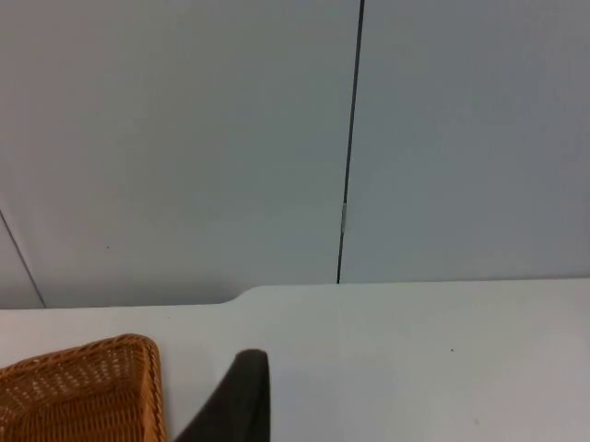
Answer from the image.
> For this image, determine the depth of the surface at column 526, row 268.
About 750 mm
> Work out how far the basket near column 82, row 391 is from the camera's viewpoint.
About 614 mm
> In the actual world, the basket near column 82, row 391 is how far from the surface at column 526, row 268?
About 568 mm
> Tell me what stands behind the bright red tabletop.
The tabletop is white; grey panels stand behind it.
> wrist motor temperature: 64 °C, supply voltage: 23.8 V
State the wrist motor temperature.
The wrist motor temperature is 64 °C.
> Guess how far the surface at column 262, row 401 is from the lens.
About 91 mm
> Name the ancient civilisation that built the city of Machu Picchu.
Machu Picchu was built by the Inca.
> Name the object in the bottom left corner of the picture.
It is a brown woven basket.
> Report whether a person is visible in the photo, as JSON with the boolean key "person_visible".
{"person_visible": false}
